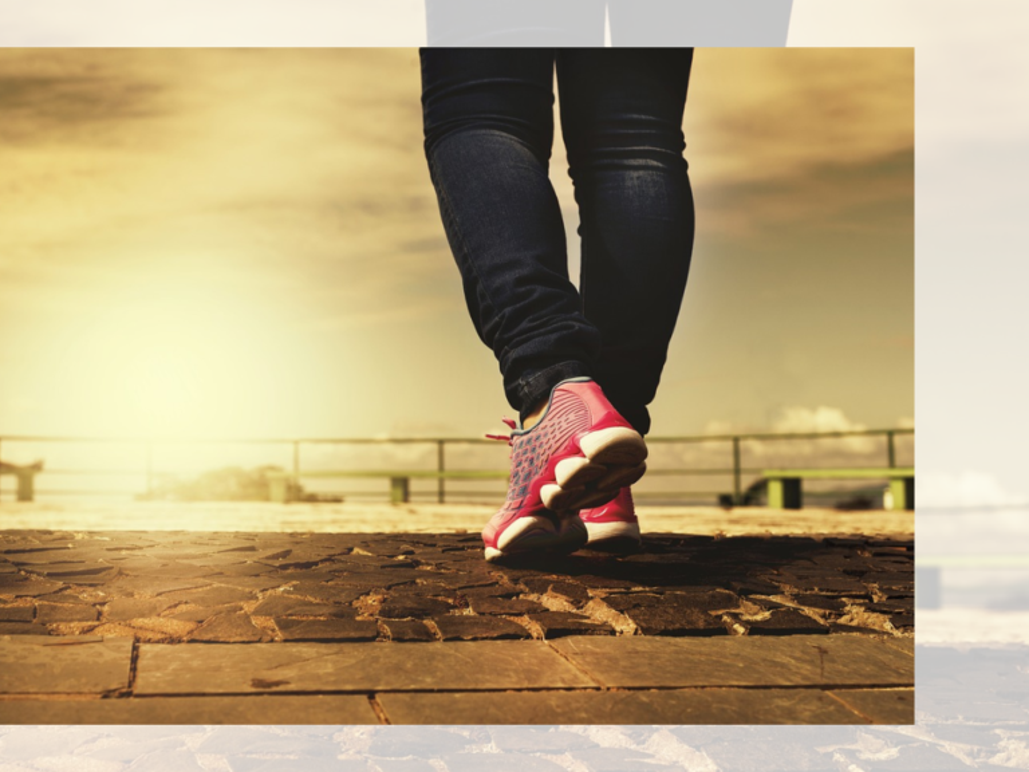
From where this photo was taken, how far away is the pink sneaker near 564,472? 62.3 inches.
